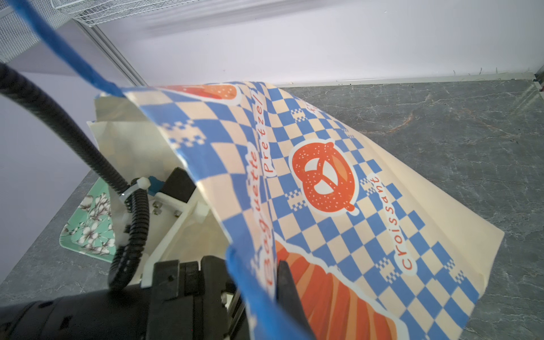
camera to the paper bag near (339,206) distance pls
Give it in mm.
Roughly 173 millimetres.
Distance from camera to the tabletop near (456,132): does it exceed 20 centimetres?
yes
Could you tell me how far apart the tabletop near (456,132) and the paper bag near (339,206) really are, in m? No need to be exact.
Around 0.37 metres, point to point.
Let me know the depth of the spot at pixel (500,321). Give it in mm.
I'd say 237 millimetres.
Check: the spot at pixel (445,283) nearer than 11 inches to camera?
yes
